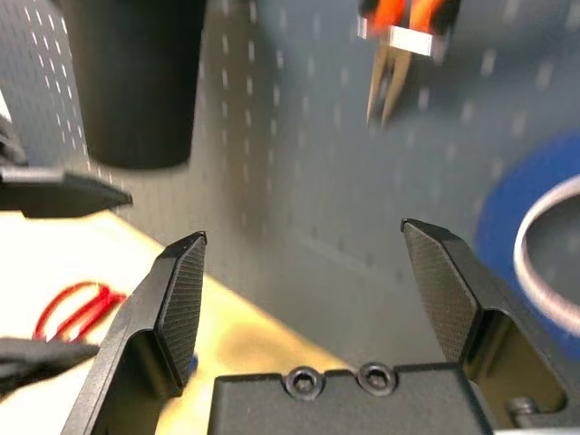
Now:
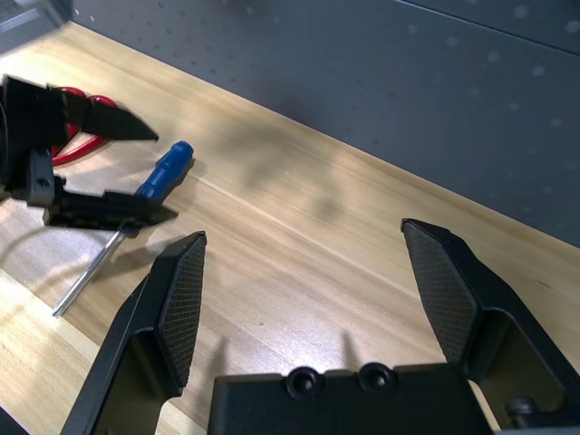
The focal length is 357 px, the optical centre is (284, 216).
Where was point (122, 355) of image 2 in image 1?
on the gripper
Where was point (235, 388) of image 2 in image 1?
on the gripper
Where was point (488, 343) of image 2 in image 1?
on the gripper
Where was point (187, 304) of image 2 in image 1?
on the gripper
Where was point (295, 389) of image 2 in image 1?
on the gripper
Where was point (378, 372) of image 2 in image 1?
on the gripper
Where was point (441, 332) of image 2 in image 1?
on the gripper
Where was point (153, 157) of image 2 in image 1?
hidden
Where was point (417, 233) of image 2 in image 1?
on the gripper
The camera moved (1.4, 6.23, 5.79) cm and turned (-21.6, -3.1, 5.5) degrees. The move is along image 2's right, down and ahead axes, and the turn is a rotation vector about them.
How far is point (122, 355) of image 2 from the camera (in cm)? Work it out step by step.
Same point in image 1: it moves with the camera, so can't triangulate
Depth ~ 7.3 cm
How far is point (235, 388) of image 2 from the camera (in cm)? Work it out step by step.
Same point in image 1: it moves with the camera, so can't triangulate
Depth ~ 6.2 cm
